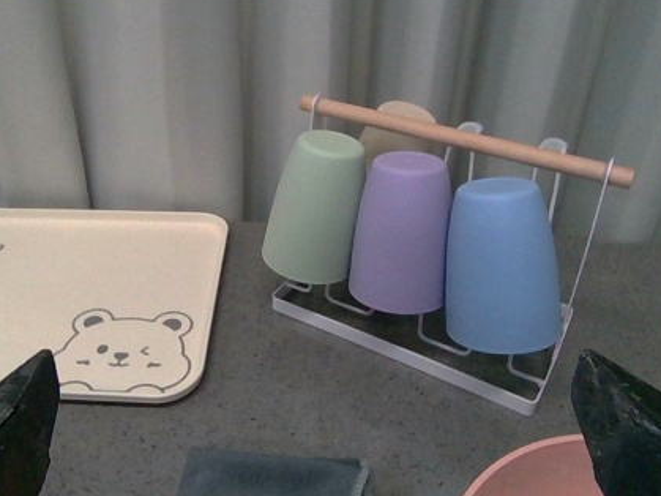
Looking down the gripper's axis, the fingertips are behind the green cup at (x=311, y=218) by 34 centimeters.
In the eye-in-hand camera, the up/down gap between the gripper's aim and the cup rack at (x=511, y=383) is 27 centimeters down.
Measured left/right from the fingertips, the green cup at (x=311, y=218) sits 4 centimeters to the right.
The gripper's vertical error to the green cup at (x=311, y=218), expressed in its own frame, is 17 centimeters down.
